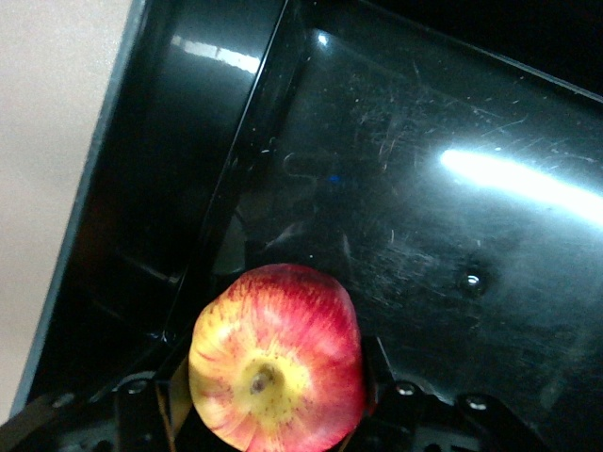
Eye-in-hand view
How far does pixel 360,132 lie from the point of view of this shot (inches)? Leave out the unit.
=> 7.4
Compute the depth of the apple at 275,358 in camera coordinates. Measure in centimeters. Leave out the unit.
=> 12.1
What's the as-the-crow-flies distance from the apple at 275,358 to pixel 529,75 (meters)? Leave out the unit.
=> 0.177
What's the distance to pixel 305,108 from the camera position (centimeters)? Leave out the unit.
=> 18.9
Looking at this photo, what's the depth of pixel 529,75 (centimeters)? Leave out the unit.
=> 17.7
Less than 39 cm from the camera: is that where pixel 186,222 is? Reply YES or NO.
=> YES.
